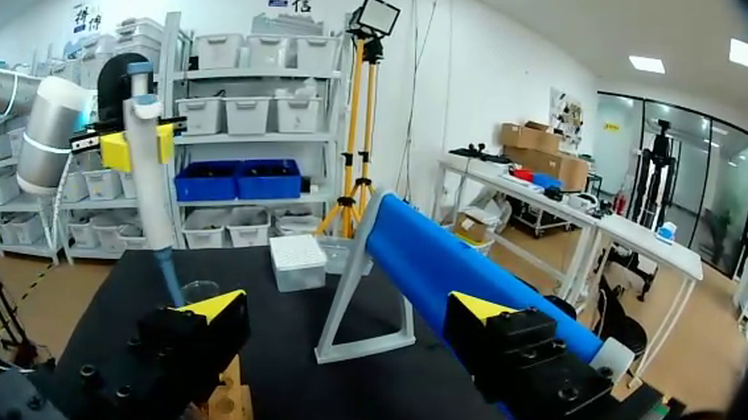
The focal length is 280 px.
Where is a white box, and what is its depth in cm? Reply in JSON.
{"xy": [298, 258], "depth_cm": 55.1}
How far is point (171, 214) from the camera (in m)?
1.63
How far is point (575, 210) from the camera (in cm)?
121.9
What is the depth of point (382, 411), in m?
0.29
